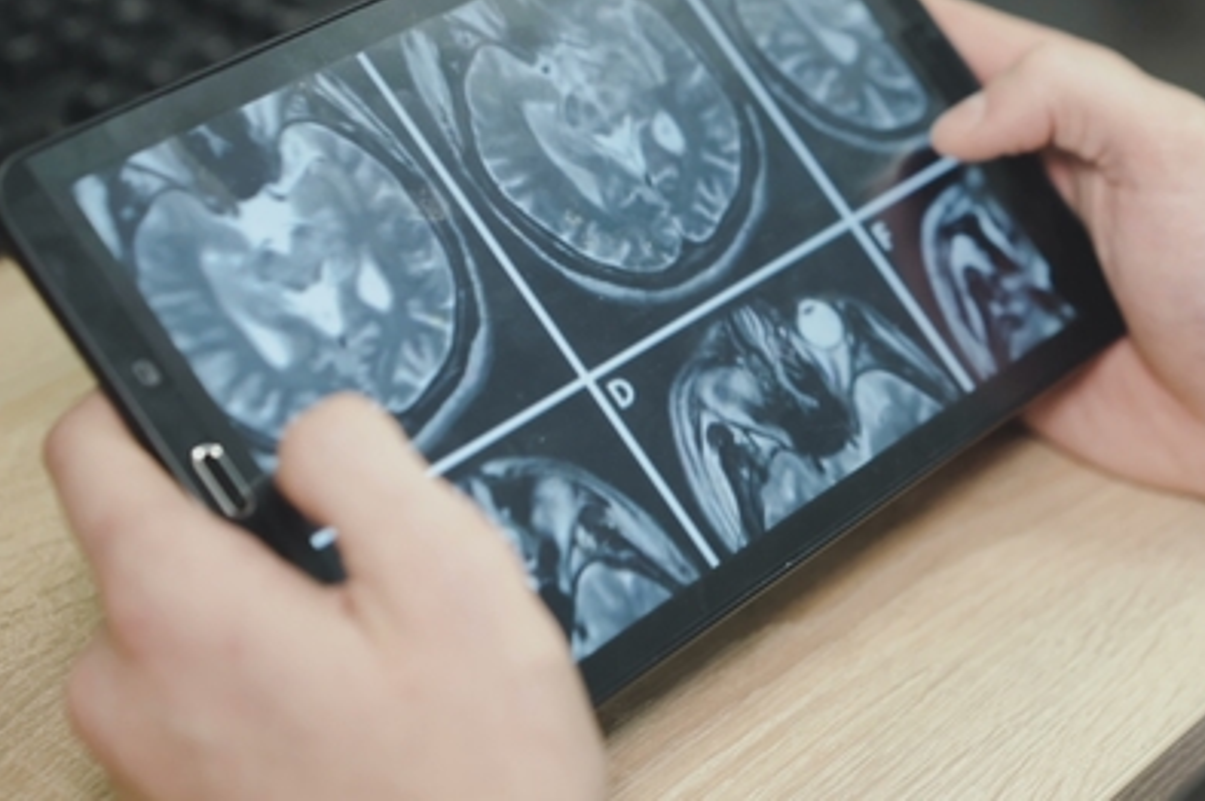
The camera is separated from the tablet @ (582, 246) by 531 mm.
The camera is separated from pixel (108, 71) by 655 mm.
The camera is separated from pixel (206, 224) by 494 mm.
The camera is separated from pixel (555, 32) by 545 mm.
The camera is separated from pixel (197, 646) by 465 mm.
